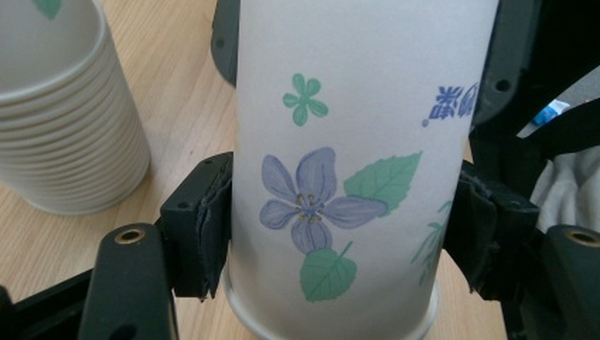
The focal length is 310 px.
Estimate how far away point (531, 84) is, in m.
0.35
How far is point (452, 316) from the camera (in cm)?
19.1
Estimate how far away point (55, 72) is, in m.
0.10
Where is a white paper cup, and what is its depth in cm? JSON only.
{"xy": [358, 68], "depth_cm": 5.6}
